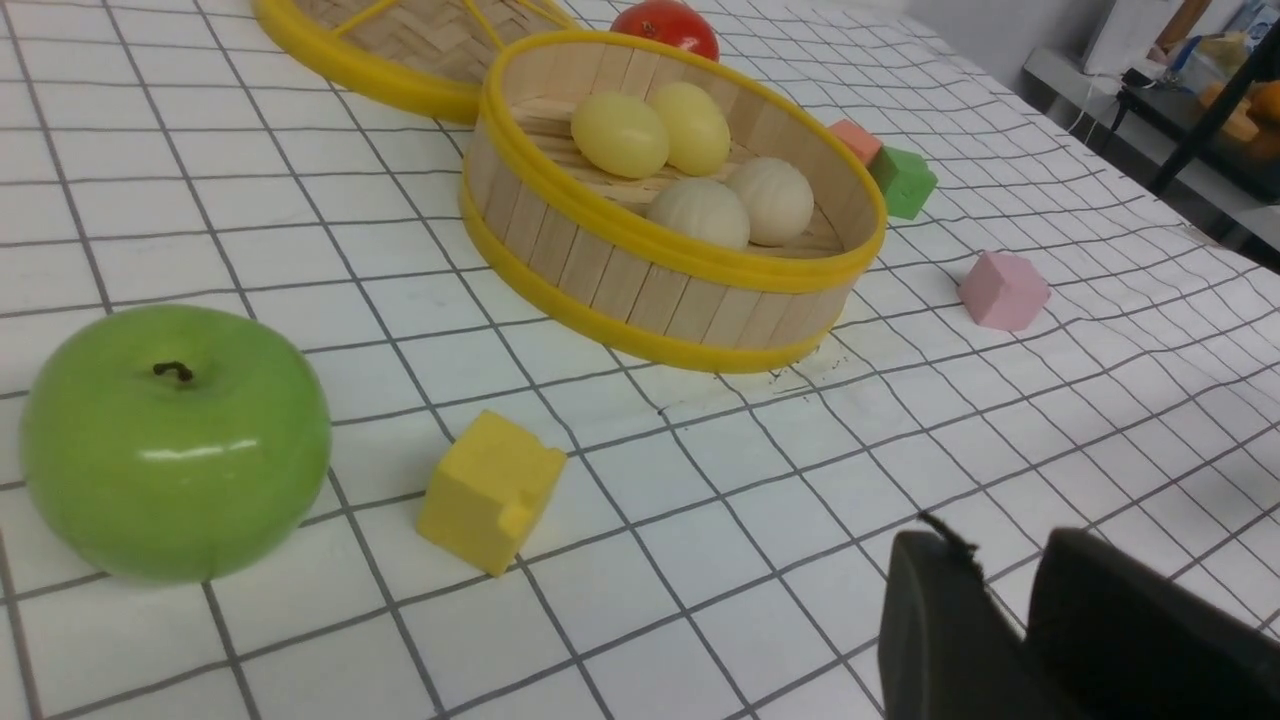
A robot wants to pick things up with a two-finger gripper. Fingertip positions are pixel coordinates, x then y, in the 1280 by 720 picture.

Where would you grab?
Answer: [[417, 467], [557, 547]]

